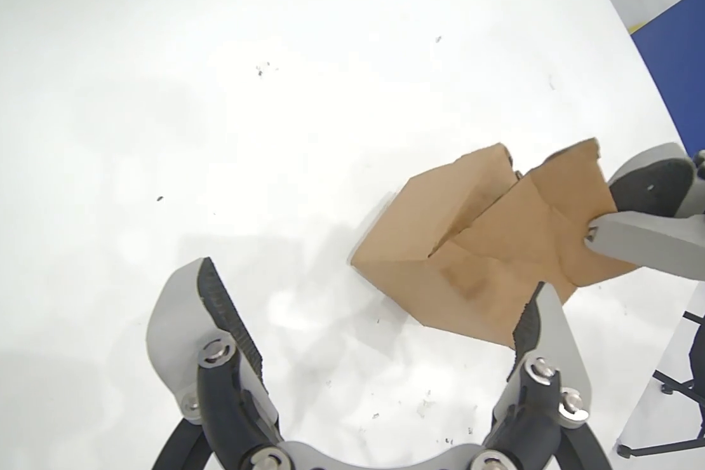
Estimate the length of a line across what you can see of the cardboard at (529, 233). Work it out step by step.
True span ≈ 12.9 cm
Edge pixels: (385, 294), (611, 199)
Span in the image = √((611 - 385)² + (294 - 199)²) = 245 px
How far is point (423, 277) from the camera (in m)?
0.152
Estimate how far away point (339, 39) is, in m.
0.235
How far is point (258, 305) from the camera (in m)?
0.187
